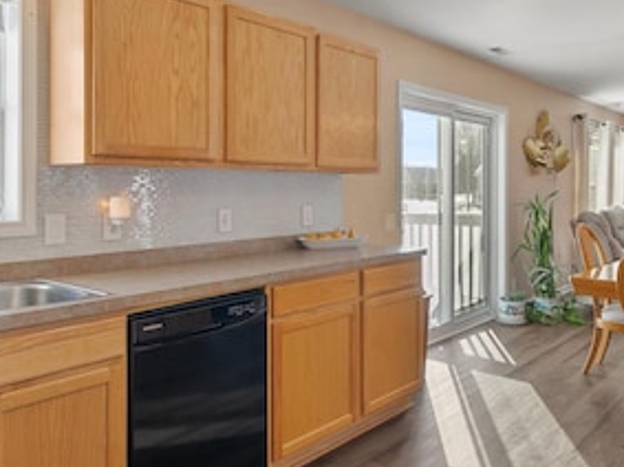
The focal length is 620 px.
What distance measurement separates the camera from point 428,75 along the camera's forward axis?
4.65m

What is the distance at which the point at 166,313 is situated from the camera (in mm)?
2264

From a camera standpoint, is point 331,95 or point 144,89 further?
point 331,95

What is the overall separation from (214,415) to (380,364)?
1115 millimetres

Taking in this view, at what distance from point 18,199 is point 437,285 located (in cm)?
342

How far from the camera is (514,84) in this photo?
5.92 metres

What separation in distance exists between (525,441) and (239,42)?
7.83ft

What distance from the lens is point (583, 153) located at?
24.6 ft

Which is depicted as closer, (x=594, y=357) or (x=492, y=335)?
(x=594, y=357)

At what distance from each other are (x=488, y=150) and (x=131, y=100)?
412 cm

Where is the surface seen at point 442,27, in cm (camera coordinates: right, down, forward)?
(93, -147, 421)

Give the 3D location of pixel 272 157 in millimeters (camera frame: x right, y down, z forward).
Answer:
(-184, -387, 3045)

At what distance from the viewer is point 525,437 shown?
10.4ft

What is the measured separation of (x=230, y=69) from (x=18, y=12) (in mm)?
857

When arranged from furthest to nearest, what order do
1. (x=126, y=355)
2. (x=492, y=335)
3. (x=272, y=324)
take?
1. (x=492, y=335)
2. (x=272, y=324)
3. (x=126, y=355)

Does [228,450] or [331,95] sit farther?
[331,95]

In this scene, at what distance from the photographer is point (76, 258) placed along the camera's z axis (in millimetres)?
2636

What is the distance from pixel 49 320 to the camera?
6.40ft

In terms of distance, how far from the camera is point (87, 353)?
6.73ft

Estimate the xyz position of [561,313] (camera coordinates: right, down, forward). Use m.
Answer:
(2.33, 0.72, 5.68)

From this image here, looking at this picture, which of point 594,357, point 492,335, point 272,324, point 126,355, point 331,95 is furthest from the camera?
point 492,335

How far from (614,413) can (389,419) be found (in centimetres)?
126

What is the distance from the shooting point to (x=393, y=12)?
388 centimetres
